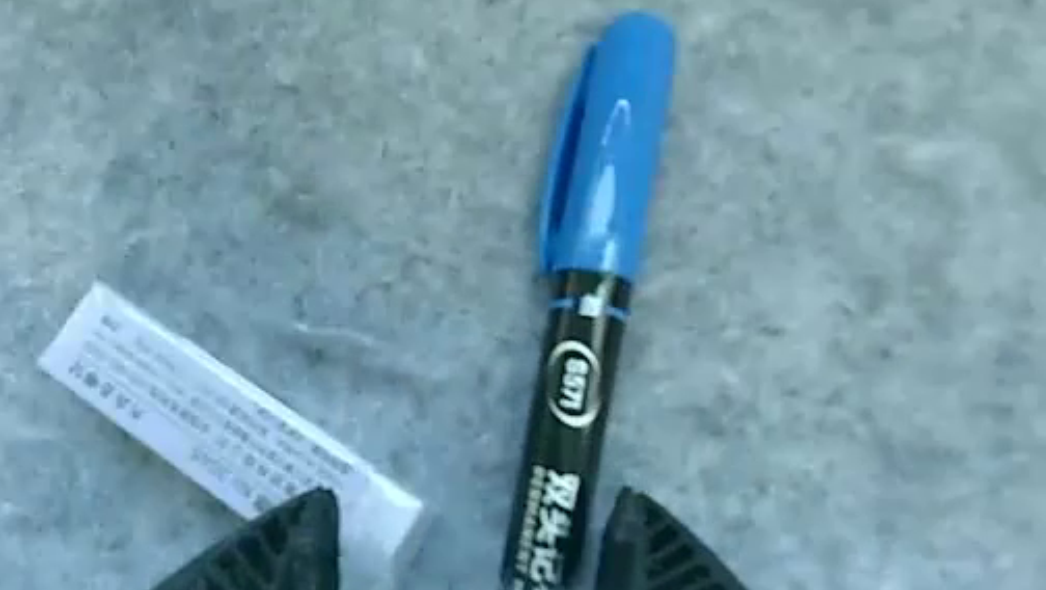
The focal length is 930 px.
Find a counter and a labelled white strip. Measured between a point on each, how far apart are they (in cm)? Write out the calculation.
Counter: at (32, 92), depth ≈ 16.9 cm
Labelled white strip: at (218, 431), depth ≈ 14.4 cm
Offset across the image ≈ 7.0 cm
Depth offset = 16.9 - 14.4 = 2.5 cm
Total distance = sqrt(offset across the image^2 + depth offset^2) = sqrt(7.0^2 + 2.5^2) = 7.4 cm
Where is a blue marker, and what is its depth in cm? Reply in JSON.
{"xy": [573, 406], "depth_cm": 13.1}
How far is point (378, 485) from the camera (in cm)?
13.8
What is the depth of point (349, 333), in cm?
14.5
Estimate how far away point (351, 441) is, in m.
0.141
